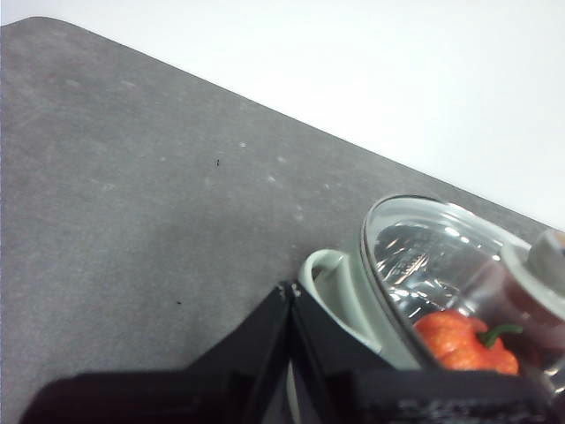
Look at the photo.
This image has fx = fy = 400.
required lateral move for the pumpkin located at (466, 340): right
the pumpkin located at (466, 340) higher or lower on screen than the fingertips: lower
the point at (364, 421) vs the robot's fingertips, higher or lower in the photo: lower
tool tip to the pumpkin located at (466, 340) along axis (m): 0.12
